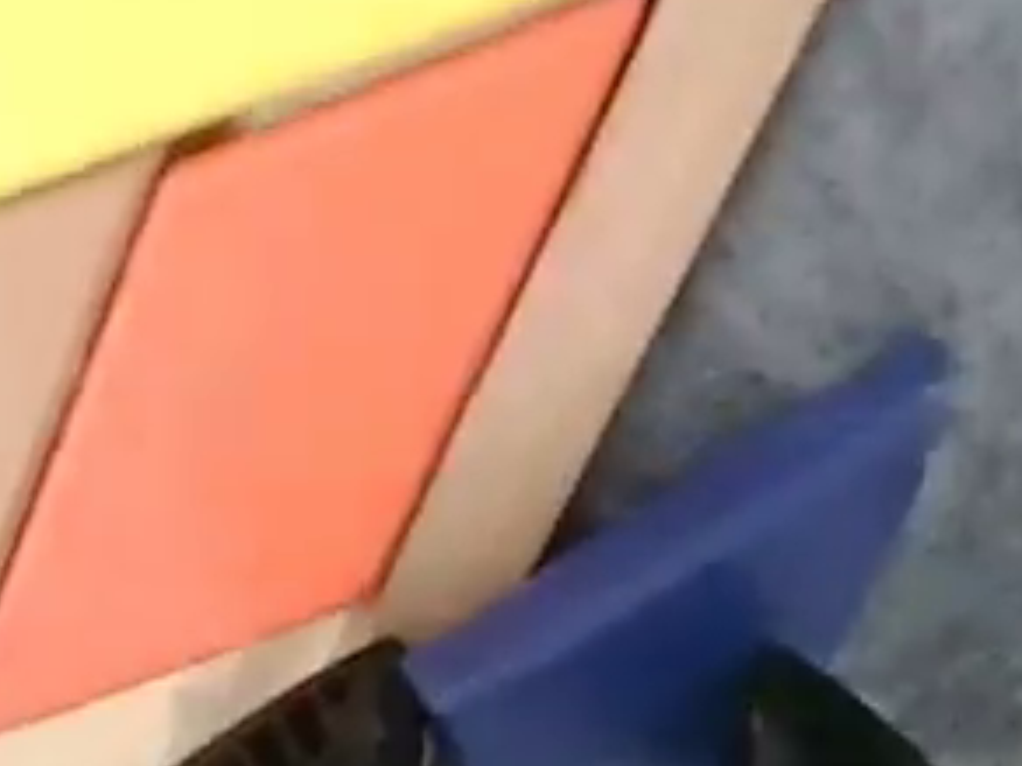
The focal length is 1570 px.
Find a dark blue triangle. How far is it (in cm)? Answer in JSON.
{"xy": [656, 627], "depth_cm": 11.4}
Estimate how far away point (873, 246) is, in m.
0.117
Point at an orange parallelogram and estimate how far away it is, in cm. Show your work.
Pixel: (306, 362)
Edge pixels: (122, 281), (447, 435)
Apparent span = √((447 - 122)² + (435 - 281)²) = 360 px
Real span ≈ 2.5 cm
Depth = focal length × real span / apparent span = 1570 × 2.5 / 360 = 10.9 cm
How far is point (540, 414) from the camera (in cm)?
11.4
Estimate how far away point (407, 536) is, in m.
0.118
